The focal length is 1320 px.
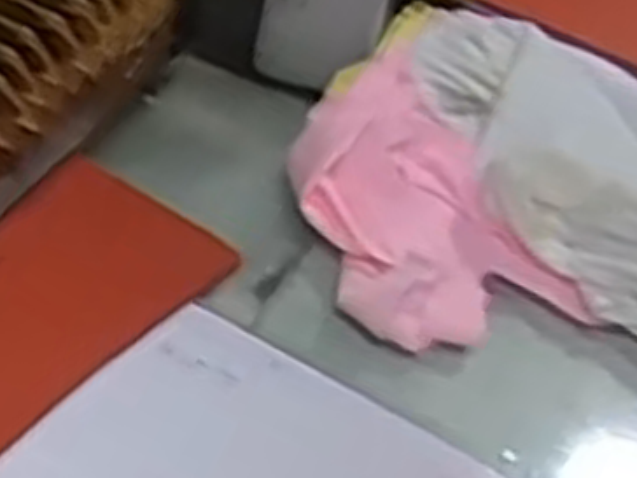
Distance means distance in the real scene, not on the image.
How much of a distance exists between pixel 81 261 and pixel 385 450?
0.14 m

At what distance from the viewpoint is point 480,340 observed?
1.735 feet

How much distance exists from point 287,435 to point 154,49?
20.7 centimetres

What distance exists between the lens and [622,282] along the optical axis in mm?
547

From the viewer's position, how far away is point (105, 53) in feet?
1.72

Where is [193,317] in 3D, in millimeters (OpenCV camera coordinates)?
(-48, 30, 508)

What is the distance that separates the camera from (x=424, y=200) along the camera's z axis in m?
0.56

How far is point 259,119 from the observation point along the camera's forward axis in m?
0.63

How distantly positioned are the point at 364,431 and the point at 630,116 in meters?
0.21

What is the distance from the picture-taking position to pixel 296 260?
21.78 inches

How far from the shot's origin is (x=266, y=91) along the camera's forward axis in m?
0.64

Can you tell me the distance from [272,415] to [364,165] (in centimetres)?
13.2

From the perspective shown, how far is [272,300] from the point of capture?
1.777ft

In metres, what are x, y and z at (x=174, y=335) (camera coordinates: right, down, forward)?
(-0.055, 0.037, 0.502)

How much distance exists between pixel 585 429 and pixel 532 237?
8.3 centimetres

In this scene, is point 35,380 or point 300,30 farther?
point 300,30

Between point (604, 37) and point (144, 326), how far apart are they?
1.290 feet

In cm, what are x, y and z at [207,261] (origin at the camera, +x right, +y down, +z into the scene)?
(-4.5, 0.9, 53.4)

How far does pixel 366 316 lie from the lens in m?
0.52
